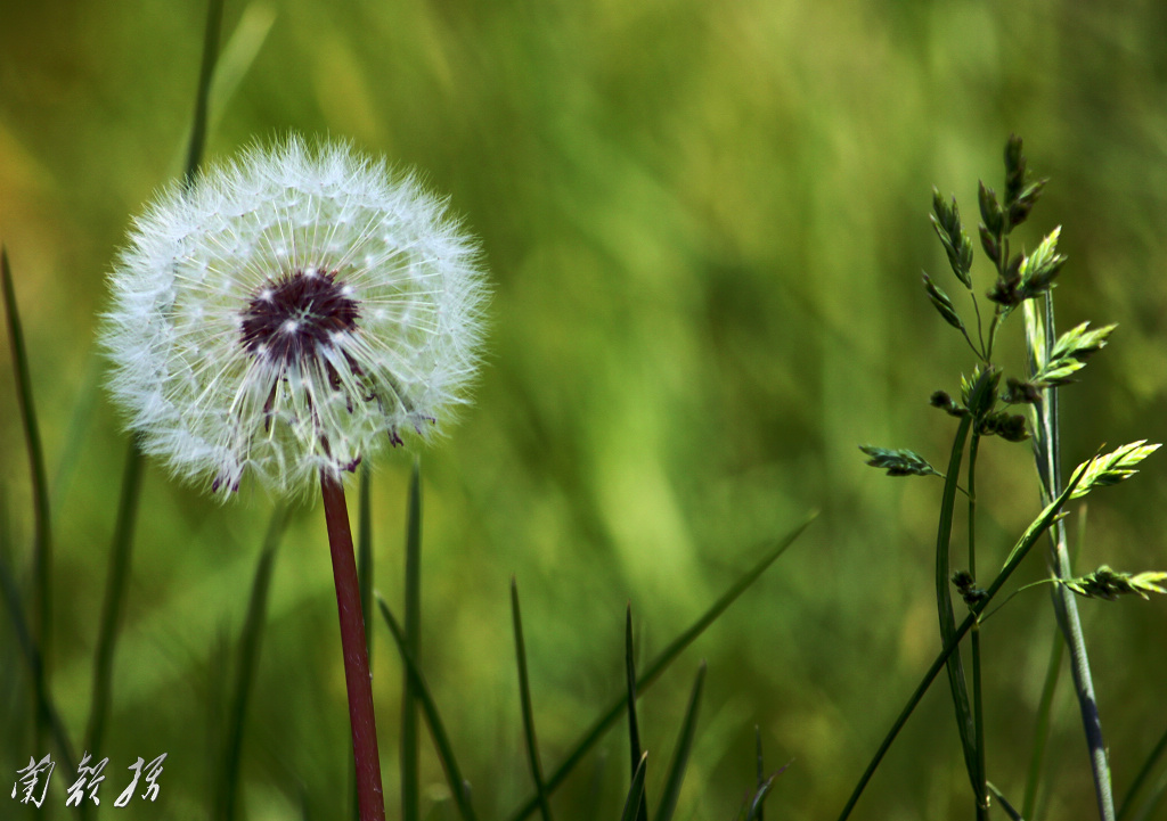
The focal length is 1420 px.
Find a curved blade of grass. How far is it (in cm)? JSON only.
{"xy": [946, 599], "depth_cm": 14.2}
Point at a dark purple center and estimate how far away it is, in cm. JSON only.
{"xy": [298, 317], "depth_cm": 16.5}
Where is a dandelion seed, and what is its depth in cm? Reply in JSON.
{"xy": [291, 320], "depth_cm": 16.3}
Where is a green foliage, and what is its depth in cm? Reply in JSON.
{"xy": [898, 462], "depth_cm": 14.1}
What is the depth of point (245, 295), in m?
0.172
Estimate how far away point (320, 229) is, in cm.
18.2
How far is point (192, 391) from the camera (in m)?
0.177
